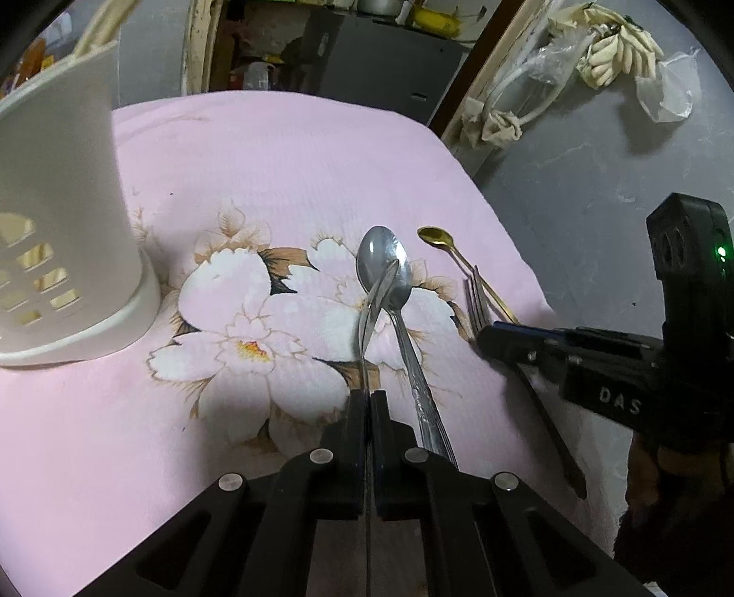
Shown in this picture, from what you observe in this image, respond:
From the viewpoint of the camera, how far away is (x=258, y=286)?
145 millimetres

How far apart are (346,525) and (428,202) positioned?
24.8cm

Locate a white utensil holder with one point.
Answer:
[58, 240]

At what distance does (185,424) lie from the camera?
9.8cm

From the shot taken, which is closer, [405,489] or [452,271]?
[405,489]

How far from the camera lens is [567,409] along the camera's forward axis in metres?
0.16

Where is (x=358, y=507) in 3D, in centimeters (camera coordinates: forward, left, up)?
(6.1, 0.2, -5.3)

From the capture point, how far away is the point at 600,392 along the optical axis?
8.1cm

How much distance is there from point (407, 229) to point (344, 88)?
0.92 metres

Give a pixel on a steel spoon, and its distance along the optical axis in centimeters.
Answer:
(376,302), 16.2 centimeters

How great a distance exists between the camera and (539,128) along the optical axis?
1.933 ft

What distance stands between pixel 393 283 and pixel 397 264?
0.01m

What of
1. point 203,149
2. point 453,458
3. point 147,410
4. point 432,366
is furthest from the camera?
point 203,149

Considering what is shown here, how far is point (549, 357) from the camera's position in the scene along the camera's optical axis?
12.3 cm

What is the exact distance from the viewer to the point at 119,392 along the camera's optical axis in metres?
0.09

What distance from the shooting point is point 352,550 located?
89 mm

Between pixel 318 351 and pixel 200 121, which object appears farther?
pixel 200 121

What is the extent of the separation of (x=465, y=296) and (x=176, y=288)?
184 mm

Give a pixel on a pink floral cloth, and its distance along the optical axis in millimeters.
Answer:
(276, 183), 195 millimeters

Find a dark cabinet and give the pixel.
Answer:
(371, 65)

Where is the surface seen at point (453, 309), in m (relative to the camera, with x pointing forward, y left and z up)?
(0.188, -0.057, -0.007)
